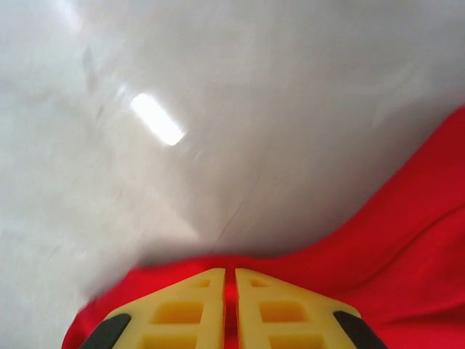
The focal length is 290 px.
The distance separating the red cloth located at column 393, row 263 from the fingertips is 4.8 centimeters.
